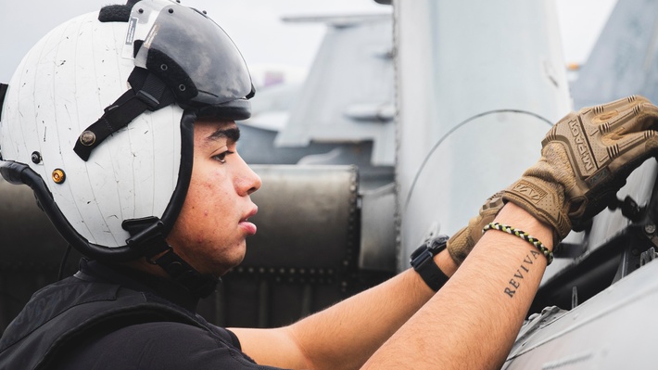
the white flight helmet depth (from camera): 1.29 meters
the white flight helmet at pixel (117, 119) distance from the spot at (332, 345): 0.49 meters
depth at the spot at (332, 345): 1.64 meters
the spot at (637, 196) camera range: 1.23 meters
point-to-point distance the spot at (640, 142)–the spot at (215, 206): 0.47 meters
